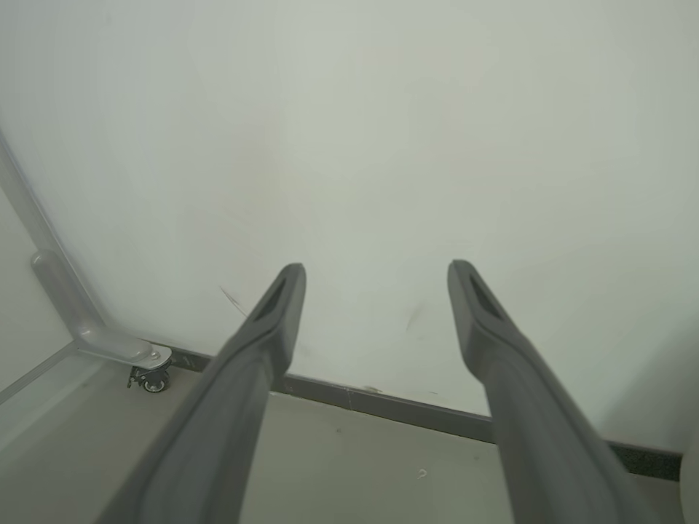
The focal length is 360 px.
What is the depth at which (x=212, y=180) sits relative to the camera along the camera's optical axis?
0.409 metres

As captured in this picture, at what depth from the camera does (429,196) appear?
0.323 m

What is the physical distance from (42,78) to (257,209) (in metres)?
0.315

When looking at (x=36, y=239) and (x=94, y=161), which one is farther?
(x=36, y=239)

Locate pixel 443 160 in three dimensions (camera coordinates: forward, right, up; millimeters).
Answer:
(301, 79, 86)

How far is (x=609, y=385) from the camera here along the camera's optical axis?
14.10 inches

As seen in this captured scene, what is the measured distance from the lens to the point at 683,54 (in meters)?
0.207

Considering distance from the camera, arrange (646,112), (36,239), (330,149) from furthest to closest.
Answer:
(36,239) > (330,149) > (646,112)

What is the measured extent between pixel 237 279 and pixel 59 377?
41.7cm

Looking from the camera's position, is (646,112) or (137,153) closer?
(646,112)

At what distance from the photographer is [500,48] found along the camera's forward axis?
24.4 centimetres

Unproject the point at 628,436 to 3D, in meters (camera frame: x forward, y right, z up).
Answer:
(0.385, 0.310, -0.195)

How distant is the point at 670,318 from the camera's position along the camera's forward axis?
298mm

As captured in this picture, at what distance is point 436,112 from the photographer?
0.929 feet

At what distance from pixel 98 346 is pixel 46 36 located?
1.508 feet

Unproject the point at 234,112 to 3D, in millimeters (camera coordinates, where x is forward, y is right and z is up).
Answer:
(352, -112, 147)

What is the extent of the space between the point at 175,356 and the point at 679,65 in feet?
2.393

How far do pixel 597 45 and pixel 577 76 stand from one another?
0.066ft

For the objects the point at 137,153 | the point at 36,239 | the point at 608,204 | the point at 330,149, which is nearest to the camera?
the point at 608,204

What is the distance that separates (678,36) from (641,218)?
0.124 m

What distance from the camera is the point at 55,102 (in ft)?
1.436

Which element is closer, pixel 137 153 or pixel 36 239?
pixel 137 153

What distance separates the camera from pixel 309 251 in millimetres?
412
